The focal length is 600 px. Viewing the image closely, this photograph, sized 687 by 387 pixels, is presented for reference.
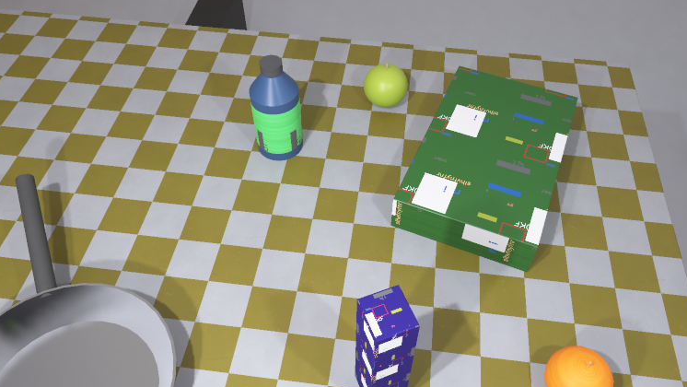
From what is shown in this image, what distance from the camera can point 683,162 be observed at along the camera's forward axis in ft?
6.816

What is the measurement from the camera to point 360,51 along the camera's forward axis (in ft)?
3.420

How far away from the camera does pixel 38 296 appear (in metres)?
0.688

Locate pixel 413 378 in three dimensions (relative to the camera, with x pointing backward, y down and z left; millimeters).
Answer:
(-669, 206, -79)

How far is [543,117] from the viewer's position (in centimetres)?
85.2

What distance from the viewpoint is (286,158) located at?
34.56 inches

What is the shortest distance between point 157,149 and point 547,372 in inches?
24.17

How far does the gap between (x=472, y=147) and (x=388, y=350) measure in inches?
14.64

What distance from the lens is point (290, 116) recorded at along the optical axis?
32.29 inches

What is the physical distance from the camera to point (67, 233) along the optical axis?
0.797 meters

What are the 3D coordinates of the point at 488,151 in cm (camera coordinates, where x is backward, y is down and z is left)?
(-80.9, -5.8, -19.9)

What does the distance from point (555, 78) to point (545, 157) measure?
25.4 cm

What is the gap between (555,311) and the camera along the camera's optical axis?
0.719m

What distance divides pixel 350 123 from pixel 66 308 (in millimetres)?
468

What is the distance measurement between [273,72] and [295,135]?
0.368 ft

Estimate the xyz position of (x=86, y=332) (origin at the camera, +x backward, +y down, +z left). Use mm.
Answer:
(-703, 161, 299)

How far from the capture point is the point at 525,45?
2506 millimetres
